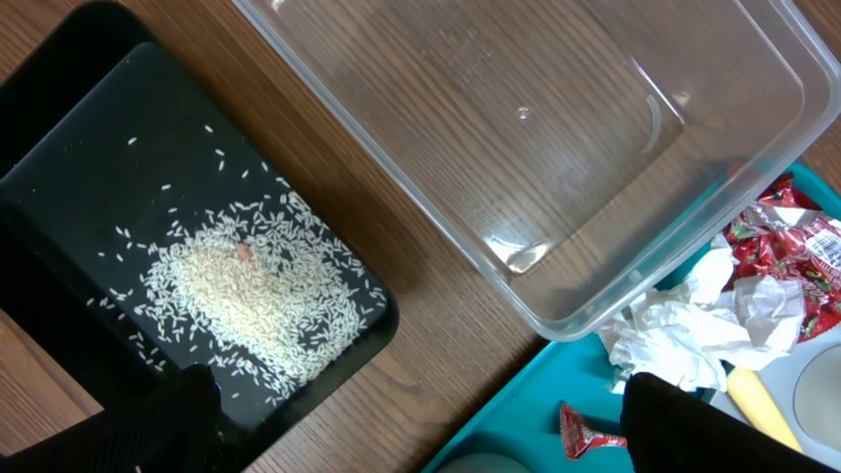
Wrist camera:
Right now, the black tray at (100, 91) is three hundred eighteen millimetres from the gripper tips.
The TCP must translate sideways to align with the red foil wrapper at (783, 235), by two hundred twenty-three millimetres right.
